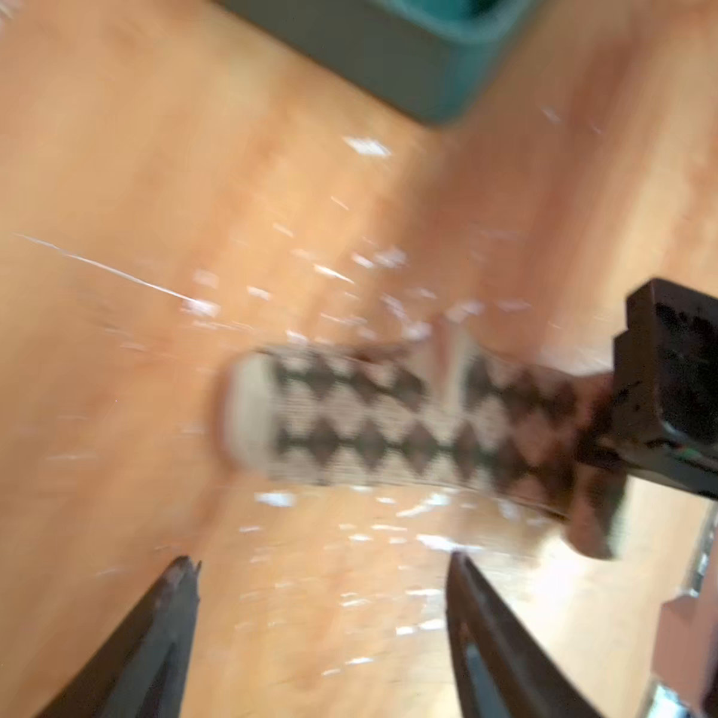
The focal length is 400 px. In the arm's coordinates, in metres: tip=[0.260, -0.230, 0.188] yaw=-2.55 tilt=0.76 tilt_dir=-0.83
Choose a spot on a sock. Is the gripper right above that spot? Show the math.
Sock: at (385, 422)
Going straight down, the gripper lands at: (346, 512)
Offset right in the picture ≈ 0.027 m
Offset up in the picture ≈ 0.051 m
Picture right, in the arm's axes = (cos(yaw), sin(yaw)) = (cos(-2.55), sin(-2.55)) = (-0.830, -0.558)
Picture up, in the arm's axes = (-sin(yaw), cos(yaw)) = (0.558, -0.830)
Move = offset right · picture right + offset up · picture up = 0.027 · (-0.830, -0.558) + 0.051 · (0.558, -0.830) = (0.006, -0.057) m
Target = tip + move = (0.260, -0.230) + (0.006, -0.057) = (0.266, -0.287) m
Length of the move = √(0.006² + (-0.057)²) = 0.057 m
Lined up (within 0.02 m)? 0.057 ≥ 0.02, so no
